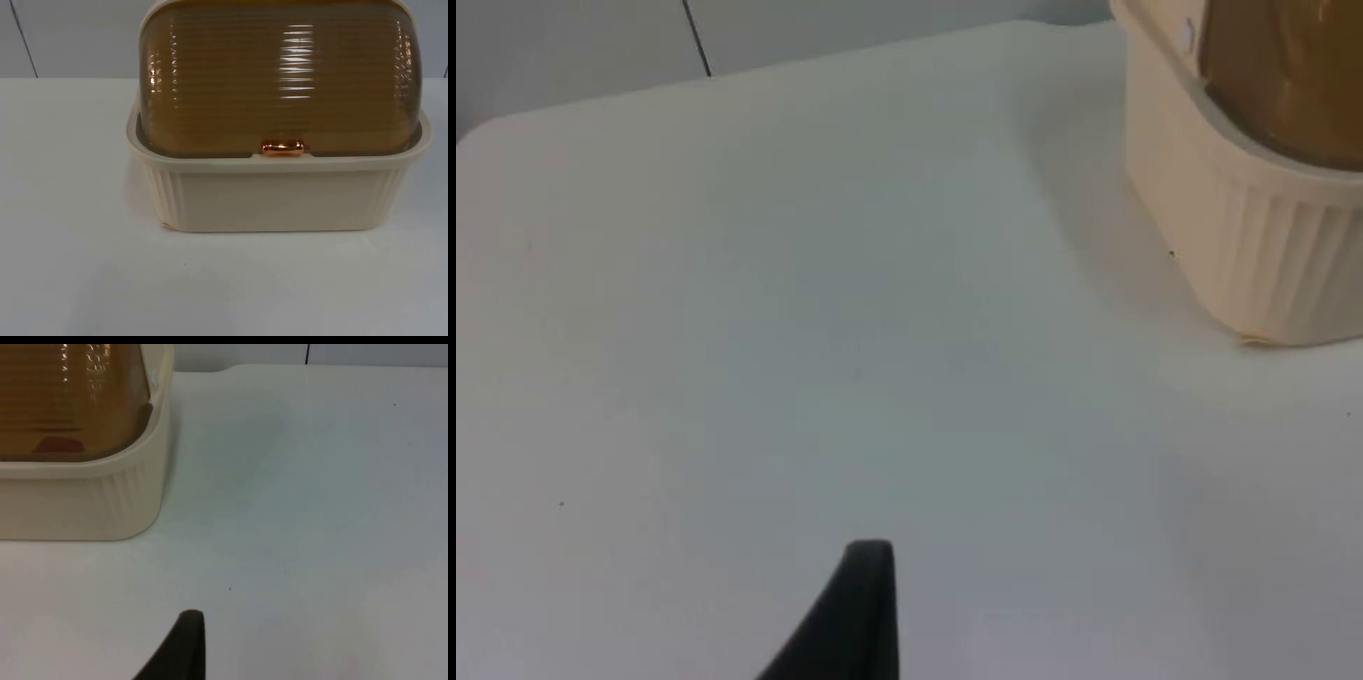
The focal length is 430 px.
<question>So how far is the box seen at column 84, row 502 from the spot at column 389, row 385? Report lengths in centimeters. No need to be exact. Number only.</question>
<answer>51</answer>
<question>What distance separates the box seen at column 84, row 502 from the camera? Report lengths in centimeters. No need to be exact. Number only.</question>
<answer>42</answer>
<question>Report the depth value at the spot at column 199, row 541. Report lengths in centimeters. No need to be exact. Number only.</question>
<answer>48</answer>
<question>Between the spot at column 255, row 550 and the spot at column 292, row 407, what's closest to the camera?</question>
<answer>spot at column 255, row 550</answer>
<question>Report the depth value at the spot at column 389, row 385. Report lengths in centimeters. No need to be exact. Number only.</question>
<answer>68</answer>
